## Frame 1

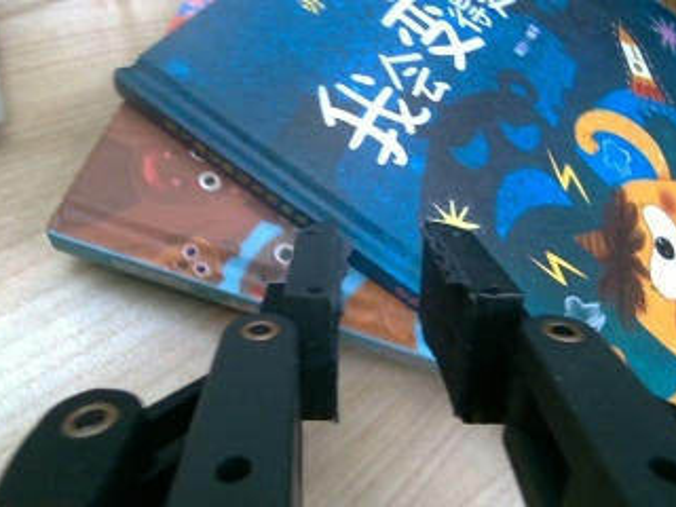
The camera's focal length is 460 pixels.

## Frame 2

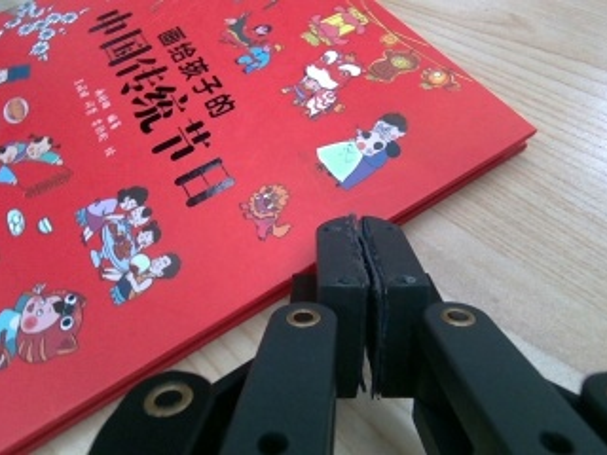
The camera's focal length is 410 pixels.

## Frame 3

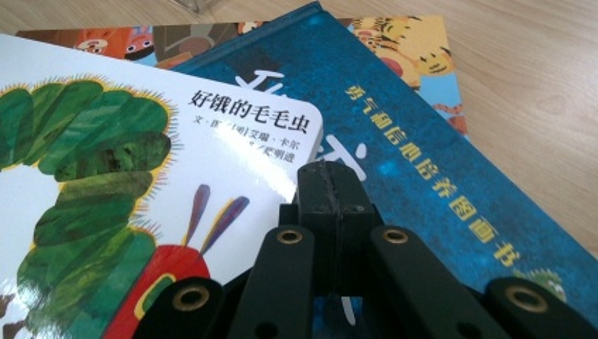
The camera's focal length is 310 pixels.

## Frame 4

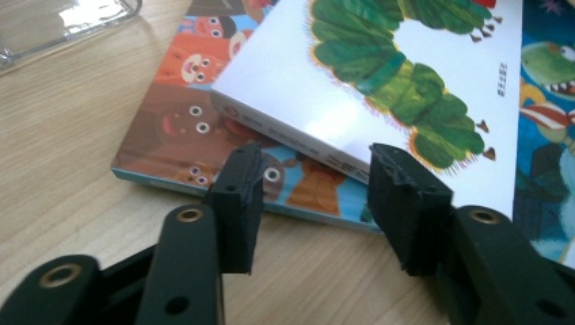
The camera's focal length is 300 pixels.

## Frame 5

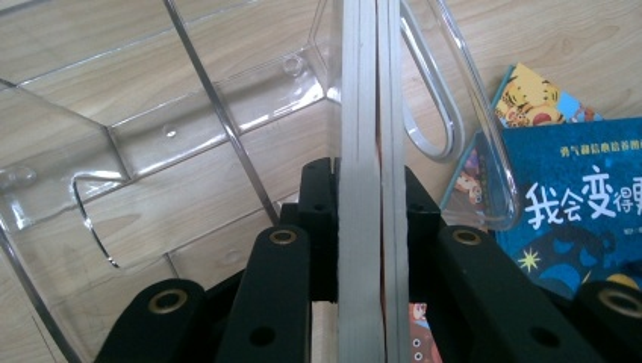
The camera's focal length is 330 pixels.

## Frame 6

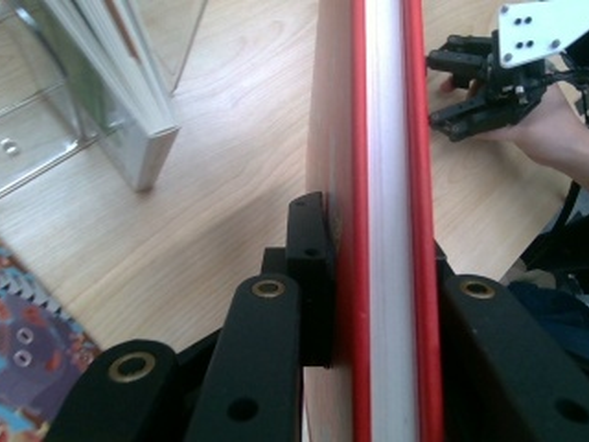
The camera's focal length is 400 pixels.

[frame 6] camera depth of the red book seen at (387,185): 68 mm
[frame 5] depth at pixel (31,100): 223 mm
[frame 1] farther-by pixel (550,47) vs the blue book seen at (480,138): 32 mm
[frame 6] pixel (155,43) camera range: 323 mm
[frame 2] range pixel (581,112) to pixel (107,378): 156 mm
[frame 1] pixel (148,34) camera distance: 164 mm
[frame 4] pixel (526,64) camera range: 180 mm
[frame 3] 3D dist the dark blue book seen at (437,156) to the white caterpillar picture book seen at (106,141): 131 mm
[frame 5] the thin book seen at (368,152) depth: 78 mm
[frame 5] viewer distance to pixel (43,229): 221 mm
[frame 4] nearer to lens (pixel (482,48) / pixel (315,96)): Pixel (315,96)
